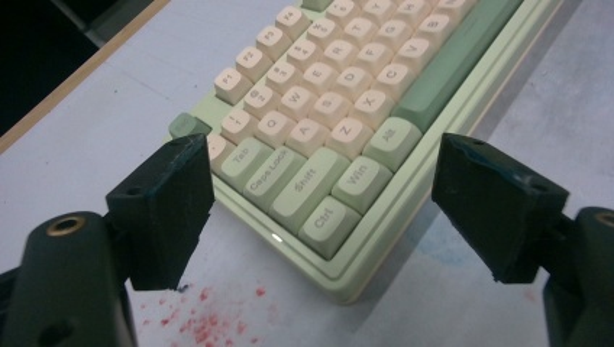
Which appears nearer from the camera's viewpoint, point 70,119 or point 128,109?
point 128,109

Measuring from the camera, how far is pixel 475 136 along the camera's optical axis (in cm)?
15.4

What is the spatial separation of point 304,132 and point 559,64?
5.27 inches

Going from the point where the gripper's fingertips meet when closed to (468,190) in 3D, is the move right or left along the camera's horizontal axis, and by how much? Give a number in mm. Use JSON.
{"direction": "right", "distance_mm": 40}

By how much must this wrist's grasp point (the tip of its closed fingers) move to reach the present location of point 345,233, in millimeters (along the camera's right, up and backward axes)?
(11, -29, -20)

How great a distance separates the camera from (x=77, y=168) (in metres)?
0.261

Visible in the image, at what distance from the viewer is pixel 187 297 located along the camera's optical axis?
164 mm

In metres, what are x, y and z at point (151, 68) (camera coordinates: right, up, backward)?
(-0.153, 0.103, -0.306)

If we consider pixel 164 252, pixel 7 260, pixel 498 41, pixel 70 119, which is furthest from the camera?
pixel 70 119

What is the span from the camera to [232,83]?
182mm

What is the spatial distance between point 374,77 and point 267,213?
88 millimetres

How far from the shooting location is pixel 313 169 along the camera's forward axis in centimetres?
14.1

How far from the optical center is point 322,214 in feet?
0.424

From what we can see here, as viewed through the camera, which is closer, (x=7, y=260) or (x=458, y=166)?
(x=458, y=166)

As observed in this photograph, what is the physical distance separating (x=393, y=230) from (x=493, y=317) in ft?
0.155

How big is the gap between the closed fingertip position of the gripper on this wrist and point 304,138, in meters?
0.045

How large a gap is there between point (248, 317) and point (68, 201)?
18.8 cm

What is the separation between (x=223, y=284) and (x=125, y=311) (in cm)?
11.1

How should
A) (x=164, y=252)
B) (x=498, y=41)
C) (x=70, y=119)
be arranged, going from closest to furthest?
(x=164, y=252) < (x=498, y=41) < (x=70, y=119)

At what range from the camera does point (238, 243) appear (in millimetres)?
170

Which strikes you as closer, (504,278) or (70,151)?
(504,278)

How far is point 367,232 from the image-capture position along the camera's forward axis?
126 mm

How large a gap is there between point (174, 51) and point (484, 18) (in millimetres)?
271

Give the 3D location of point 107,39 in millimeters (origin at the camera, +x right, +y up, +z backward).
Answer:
(-887, 598, -1385)

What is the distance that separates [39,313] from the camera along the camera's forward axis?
0.049 metres

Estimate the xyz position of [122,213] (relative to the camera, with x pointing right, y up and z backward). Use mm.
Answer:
(-41, -9, -69)

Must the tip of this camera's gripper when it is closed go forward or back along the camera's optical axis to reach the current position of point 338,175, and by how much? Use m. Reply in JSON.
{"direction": "forward", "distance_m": 0.032}
